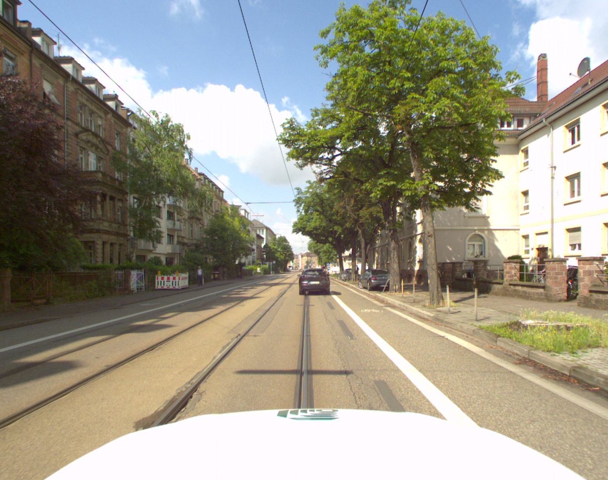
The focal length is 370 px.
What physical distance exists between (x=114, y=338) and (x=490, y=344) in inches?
321

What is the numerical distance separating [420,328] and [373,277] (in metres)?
15.2

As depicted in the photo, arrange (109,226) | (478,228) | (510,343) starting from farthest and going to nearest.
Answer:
(109,226) > (478,228) > (510,343)

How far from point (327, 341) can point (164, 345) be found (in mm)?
3379

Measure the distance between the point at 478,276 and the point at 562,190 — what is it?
808 centimetres

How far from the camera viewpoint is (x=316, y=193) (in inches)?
1392

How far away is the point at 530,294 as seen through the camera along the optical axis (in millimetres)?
14795

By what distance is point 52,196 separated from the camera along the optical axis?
14522mm

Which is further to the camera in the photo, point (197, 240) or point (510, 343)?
point (197, 240)

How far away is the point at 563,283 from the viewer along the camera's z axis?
13.4 meters

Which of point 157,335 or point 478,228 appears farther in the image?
point 478,228

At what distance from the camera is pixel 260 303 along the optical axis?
1645 centimetres

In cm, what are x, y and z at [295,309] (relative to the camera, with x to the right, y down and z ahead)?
(-34, 261, 1408)

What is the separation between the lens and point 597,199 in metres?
19.6

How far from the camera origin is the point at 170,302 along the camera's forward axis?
17850mm

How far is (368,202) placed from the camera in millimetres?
33058

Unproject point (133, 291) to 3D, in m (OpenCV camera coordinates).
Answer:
(-10.66, 3.19, 23.16)

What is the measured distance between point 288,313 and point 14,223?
9373 millimetres

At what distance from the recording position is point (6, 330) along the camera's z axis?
10136 millimetres

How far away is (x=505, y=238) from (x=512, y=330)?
21.3m

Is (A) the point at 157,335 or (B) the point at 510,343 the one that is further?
(A) the point at 157,335

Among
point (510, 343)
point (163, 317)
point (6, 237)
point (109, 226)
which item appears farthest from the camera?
point (109, 226)

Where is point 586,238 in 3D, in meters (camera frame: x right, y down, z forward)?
(15.09, -0.04, 20.16)
